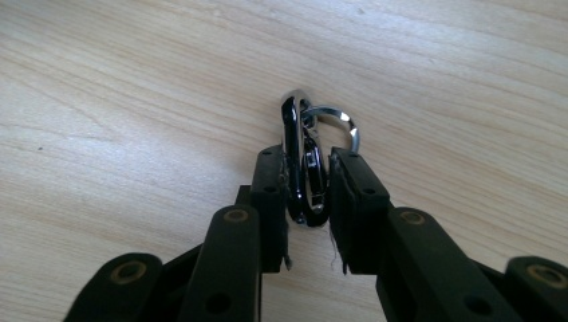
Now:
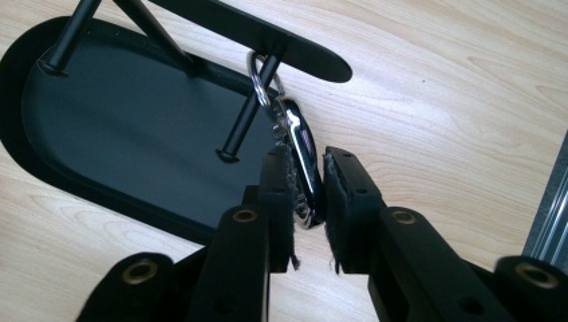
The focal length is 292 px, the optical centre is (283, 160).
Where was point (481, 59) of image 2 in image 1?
out of view
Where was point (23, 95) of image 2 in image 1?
out of view
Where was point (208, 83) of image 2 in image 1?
out of view
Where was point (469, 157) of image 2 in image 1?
out of view
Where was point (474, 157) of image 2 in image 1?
out of view
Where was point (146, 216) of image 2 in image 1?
out of view
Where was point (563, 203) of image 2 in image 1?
out of view
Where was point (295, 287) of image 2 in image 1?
[190, 123]
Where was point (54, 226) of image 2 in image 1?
out of view
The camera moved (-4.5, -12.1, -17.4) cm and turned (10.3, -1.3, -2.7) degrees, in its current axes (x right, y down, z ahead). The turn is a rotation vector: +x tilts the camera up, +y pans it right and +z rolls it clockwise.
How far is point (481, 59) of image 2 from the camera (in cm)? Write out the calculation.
In image 1: out of view, so can't triangulate
Estimated depth ≈ 28.9 cm
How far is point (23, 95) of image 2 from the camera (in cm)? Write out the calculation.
In image 1: out of view, so can't triangulate
Estimated depth ≈ 27.8 cm
